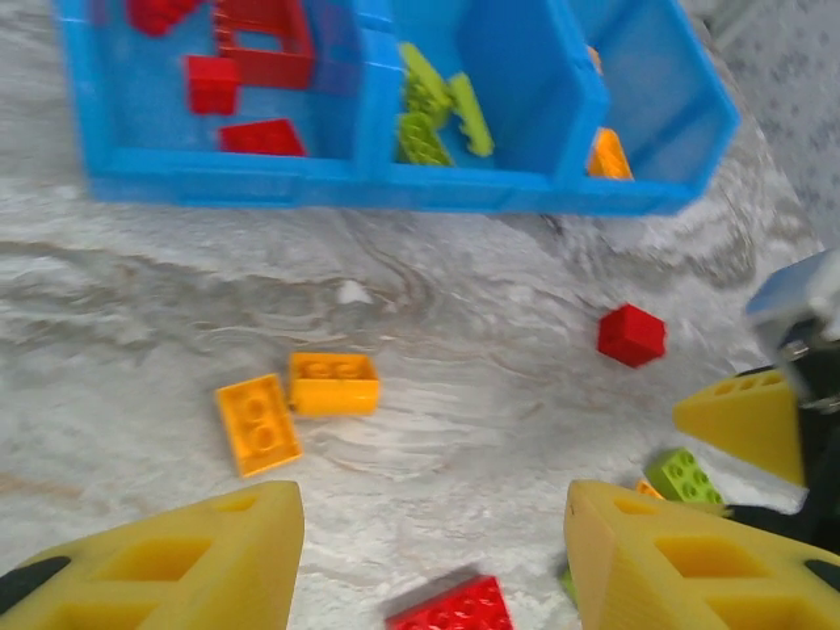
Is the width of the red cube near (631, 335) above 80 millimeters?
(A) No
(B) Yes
(A)
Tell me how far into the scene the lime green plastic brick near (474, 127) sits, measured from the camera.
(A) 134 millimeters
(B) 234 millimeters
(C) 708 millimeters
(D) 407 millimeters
(D)
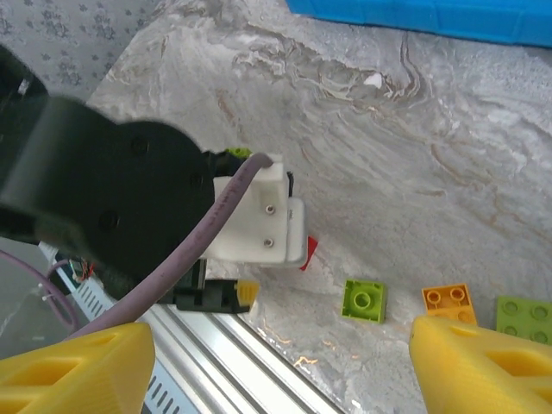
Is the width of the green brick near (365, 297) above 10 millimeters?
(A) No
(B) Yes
(B)
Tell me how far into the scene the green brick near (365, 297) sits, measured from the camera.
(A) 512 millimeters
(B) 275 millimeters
(B)
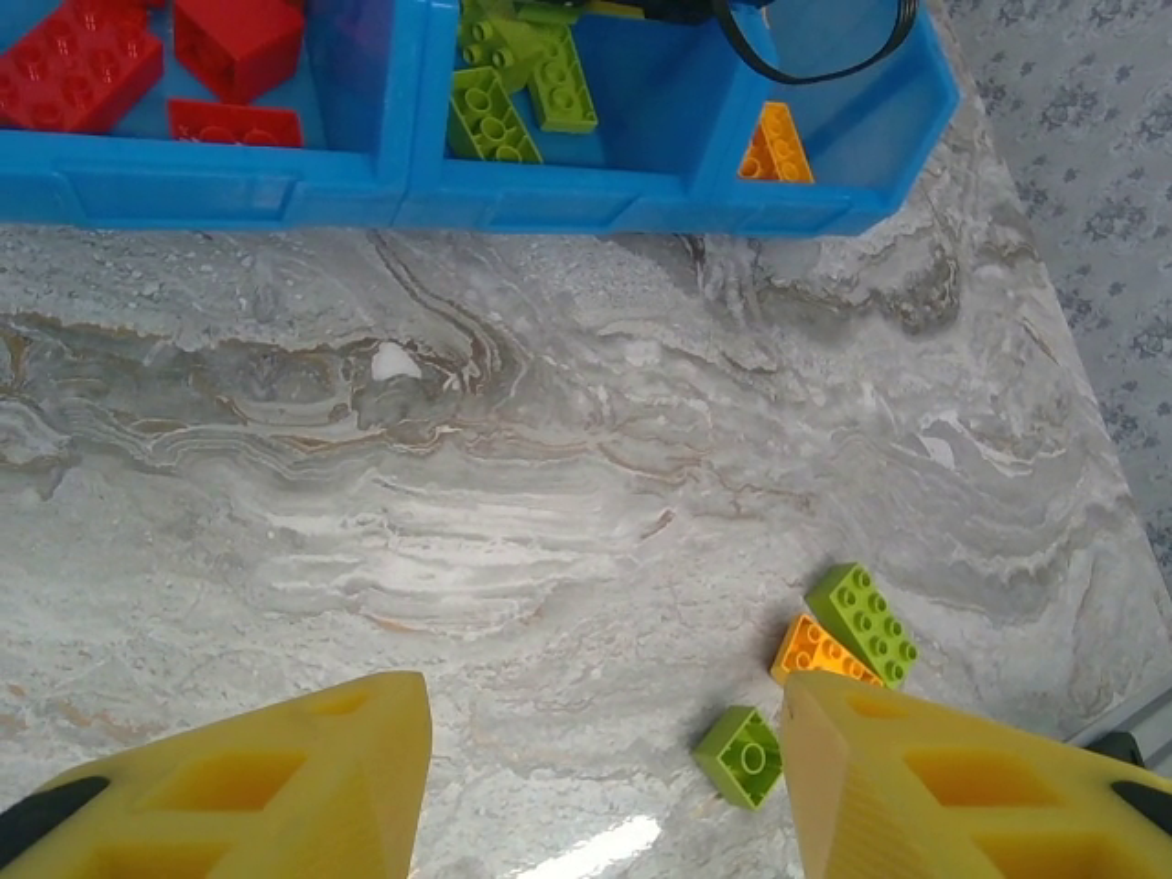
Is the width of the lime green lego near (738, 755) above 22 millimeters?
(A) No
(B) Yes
(B)
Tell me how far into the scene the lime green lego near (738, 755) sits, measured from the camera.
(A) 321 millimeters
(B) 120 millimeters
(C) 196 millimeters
(A)
